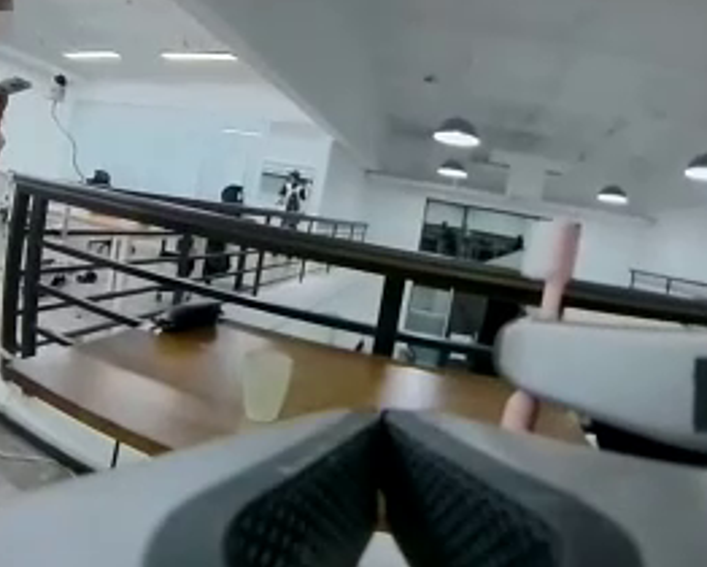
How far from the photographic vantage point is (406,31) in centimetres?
390.1

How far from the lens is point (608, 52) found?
3.356 m

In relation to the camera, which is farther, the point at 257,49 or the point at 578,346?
the point at 257,49

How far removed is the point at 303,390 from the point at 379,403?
0.149 meters

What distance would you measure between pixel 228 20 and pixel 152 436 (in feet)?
7.881

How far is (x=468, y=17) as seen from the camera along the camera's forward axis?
340.4cm

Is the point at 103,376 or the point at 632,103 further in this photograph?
the point at 632,103

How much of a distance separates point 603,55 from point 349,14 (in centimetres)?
274.5

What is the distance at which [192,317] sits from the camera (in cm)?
97.9

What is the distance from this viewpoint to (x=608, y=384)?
4.19 inches

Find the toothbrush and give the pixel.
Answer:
(557,268)

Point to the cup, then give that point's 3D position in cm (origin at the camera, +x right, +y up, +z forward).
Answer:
(268, 384), at (-13.6, -16.5, 65.7)

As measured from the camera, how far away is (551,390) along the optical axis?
4.78 inches

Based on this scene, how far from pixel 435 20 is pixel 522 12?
2.970 ft

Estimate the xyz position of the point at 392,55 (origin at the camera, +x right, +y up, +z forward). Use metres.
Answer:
(0.484, 2.813, 4.500)

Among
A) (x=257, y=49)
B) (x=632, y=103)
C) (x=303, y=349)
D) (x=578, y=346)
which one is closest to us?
(x=578, y=346)

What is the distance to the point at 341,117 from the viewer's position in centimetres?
446.3

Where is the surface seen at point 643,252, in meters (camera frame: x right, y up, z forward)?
(5.026, 0.376, 6.171)

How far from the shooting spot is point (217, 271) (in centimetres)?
340.1
